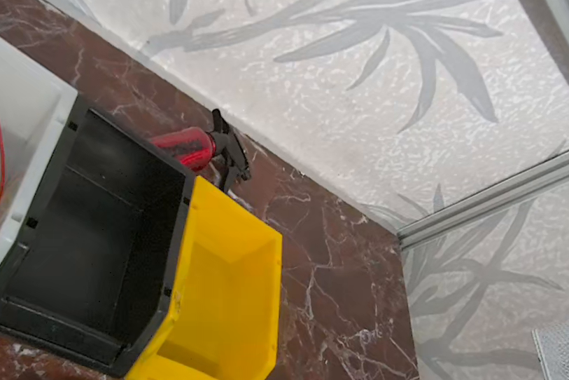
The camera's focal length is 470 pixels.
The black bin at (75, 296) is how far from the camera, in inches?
16.0
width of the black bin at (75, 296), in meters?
0.119
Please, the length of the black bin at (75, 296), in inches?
7.2
